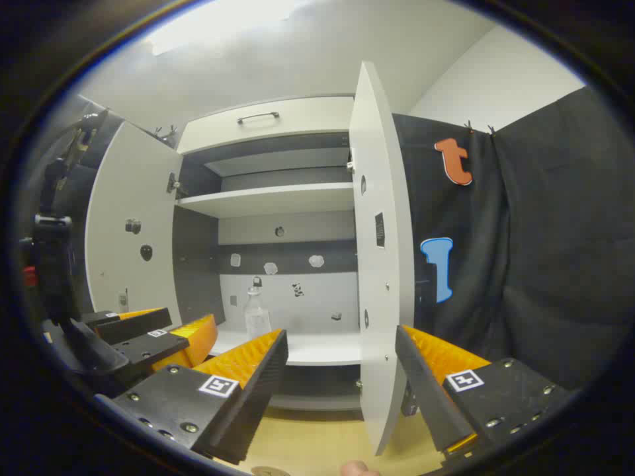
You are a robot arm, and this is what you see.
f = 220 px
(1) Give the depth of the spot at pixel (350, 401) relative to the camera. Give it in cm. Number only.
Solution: 49.2
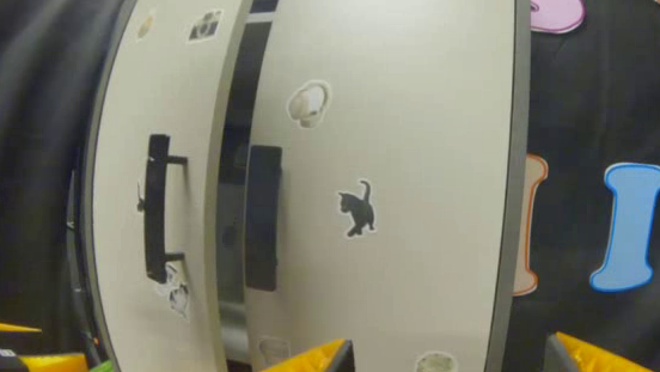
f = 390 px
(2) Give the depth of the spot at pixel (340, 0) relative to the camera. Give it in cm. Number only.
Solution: 39.1
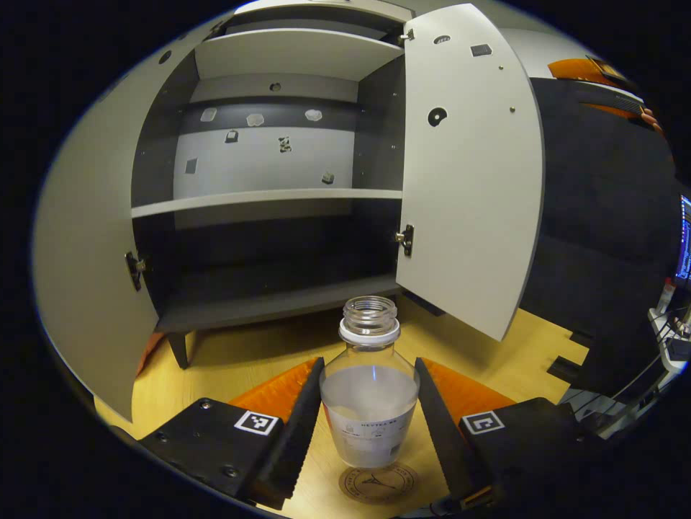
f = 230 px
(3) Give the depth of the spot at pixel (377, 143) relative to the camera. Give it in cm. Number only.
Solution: 45.3
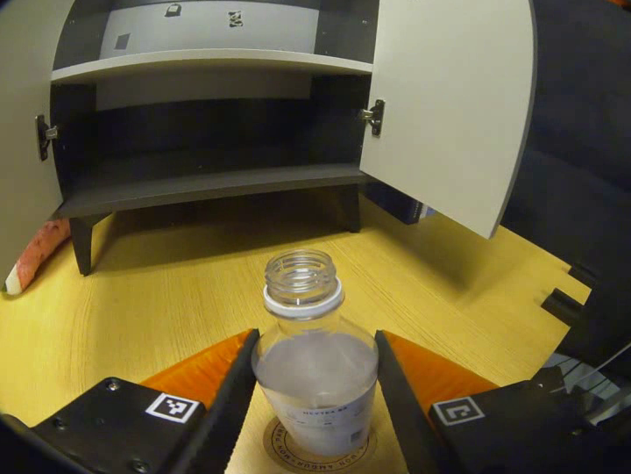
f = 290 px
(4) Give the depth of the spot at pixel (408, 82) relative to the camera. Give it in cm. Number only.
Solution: 28.3
